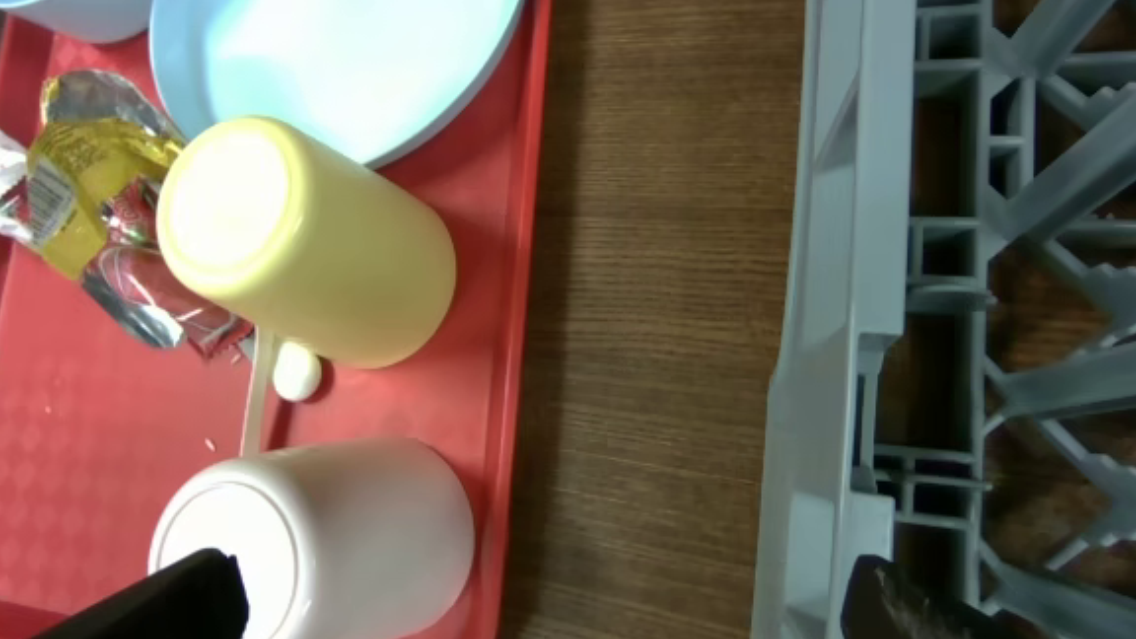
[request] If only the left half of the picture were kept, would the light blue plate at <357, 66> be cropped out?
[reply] no
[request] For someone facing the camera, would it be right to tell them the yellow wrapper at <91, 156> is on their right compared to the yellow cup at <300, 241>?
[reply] yes
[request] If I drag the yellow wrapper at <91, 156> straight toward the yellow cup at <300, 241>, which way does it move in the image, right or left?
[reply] right
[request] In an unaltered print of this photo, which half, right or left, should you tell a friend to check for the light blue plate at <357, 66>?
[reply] left
